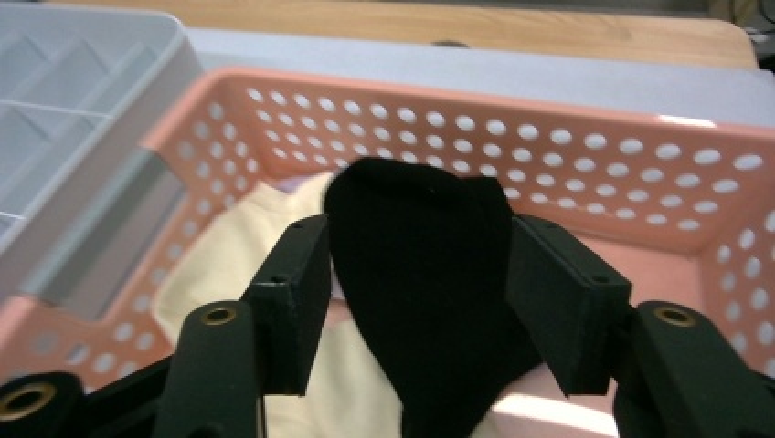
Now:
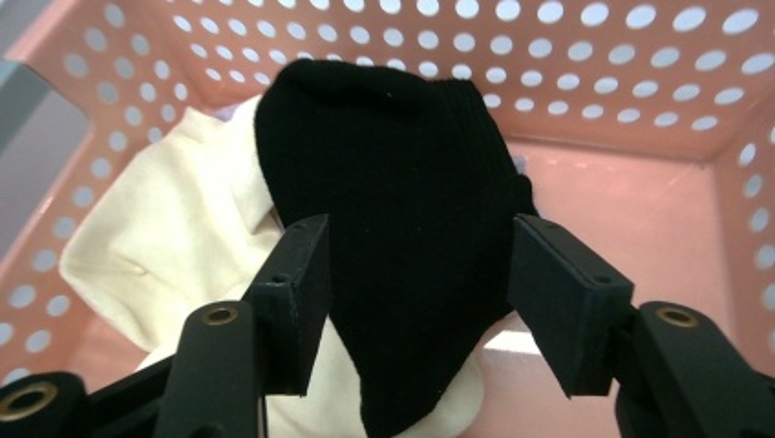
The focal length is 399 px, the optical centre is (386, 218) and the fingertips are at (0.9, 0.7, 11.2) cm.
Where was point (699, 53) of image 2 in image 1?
[677, 172]
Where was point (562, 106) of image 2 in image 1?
[569, 202]
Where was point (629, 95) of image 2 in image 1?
[625, 198]
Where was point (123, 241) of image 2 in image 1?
[200, 290]
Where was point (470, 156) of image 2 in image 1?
[493, 241]
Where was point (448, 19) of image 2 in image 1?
[480, 133]
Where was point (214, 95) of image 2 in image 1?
[277, 168]
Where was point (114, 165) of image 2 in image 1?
[199, 226]
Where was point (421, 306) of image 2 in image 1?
[452, 369]
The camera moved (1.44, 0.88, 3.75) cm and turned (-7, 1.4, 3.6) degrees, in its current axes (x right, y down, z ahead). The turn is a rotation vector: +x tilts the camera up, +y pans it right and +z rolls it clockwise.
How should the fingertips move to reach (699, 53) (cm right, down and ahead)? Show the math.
Same point in image 1: (677, 172)
Lens distortion: small
With the camera's turn undone = (677, 172) rotated by (7, -1.4, -3.6) degrees = (664, 105)
Shift in y = 105 - 53 = 52 px
Pixels from centre = 105 - 218 = -113 px
Depth = (focal length · move down - pixels from centre · move ahead) / shift = (399 · 0.88 - (-113) · 3.75) / 52 = (351.12 - (-423.75)) / 52 = 774.87 / 52 = 14.9 cm
Right of the camera ≈ 11.8 cm
Down from the camera ≈ -6.3 cm
Offset = (right, down, depth) - fingertips = (11.8, -6.3, 14.9) - (0.9, 0.7, 11.2) = (10.9, -7.0, 3.7) cm
Between the fingers? no
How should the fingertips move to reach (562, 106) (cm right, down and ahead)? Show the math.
Same point in image 1: (569, 202)
Lens distortion: small
With the camera's turn undone = (569, 202) rotated by (7, -1.4, -3.6) degrees = (557, 142)
Shift in y = 142 - 106 = 36 px
Pixels from centre = 142 - 218 = -76 px
Depth = (focal length · move down - pixels from centre · move ahead) / shift = (399 · 0.88 - (-76) · 3.75) / 36 = (351.12 - (-285)) / 36 = 636.12 / 36 = 17.7 cm
Right of the camera = (x - centre x) · depth / focal length = (562 - 386) · 17.7 / 399 = 7.8 cm
Down from the camera = (y - centre y) · depth / focal length = (106 - 218) · 17.7 / 399 = -5.0 cm
Offset = (right, down, depth) - fingertips = (7.8, -5.0, 17.7) - (0.9, 0.7, 11.2) = (6.9, -5.7, 6.5) cm
Between the fingers? no
